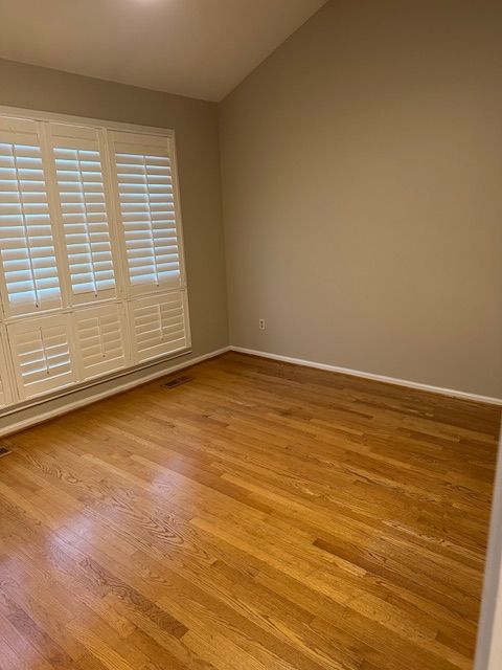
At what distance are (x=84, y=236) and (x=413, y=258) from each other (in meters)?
2.44

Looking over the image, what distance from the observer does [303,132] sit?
141 inches

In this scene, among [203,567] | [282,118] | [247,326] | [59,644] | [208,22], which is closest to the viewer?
[59,644]

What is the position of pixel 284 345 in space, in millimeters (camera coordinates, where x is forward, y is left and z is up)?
(4191, -330, -107)

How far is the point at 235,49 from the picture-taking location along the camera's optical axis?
340 cm

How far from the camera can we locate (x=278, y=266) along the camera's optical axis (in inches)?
159

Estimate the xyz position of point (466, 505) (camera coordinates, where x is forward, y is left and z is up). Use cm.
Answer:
(208, -104, -82)

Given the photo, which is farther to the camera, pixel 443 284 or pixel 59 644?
pixel 443 284

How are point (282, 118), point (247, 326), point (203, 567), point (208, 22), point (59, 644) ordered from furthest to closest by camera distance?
1. point (247, 326)
2. point (282, 118)
3. point (208, 22)
4. point (203, 567)
5. point (59, 644)

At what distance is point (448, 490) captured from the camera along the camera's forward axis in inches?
86.5

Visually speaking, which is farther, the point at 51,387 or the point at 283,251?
the point at 283,251

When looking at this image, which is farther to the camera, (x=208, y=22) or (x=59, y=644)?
(x=208, y=22)

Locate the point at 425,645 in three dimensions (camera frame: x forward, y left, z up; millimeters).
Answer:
(1419, -572, -1019)

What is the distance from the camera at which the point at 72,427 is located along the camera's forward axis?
303cm

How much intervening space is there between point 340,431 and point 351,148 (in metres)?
2.16

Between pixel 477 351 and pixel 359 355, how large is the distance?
926mm

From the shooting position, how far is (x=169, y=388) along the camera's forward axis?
144 inches

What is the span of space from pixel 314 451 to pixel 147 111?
2.91 metres

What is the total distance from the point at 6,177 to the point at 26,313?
858mm

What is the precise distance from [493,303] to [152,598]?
107 inches

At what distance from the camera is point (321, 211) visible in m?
3.63

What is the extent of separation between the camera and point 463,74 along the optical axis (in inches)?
110

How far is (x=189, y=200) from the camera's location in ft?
12.9
